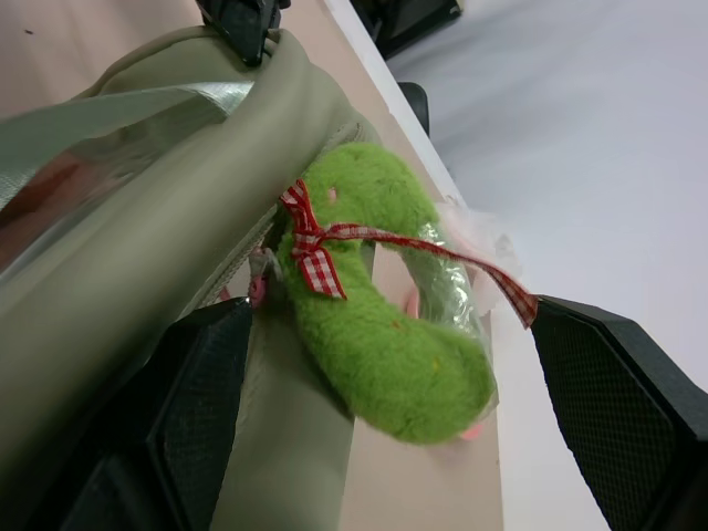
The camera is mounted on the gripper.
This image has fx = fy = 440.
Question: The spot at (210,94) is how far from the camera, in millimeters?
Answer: 109 mm

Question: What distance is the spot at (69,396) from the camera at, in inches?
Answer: 2.5 in

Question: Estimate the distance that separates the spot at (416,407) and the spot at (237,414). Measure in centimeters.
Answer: 3.8 cm

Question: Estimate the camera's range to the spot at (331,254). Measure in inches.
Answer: 4.1 in

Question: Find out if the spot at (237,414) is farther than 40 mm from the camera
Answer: yes

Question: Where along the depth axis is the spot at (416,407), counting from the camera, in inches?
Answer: 3.6 in

